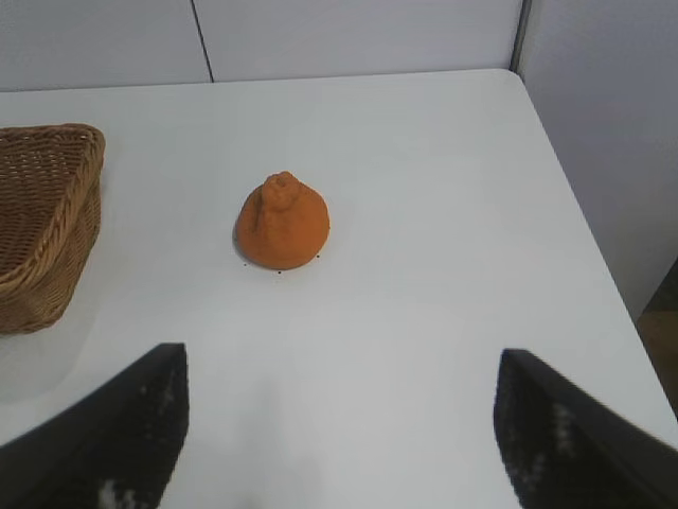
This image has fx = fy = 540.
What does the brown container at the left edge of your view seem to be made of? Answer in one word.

Wicker

how far pixel (304, 454) from the orange seen at (281, 223)
Round it.

~18 cm

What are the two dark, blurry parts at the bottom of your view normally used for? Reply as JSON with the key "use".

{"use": "gripping objects"}

Please identify which of pixel (39, 285) and the orange seen at (281, 223) is nearest the camera.

pixel (39, 285)

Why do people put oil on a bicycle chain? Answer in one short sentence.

Oil reduces friction and wear and helps prevent rust.

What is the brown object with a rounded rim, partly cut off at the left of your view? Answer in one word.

Basket

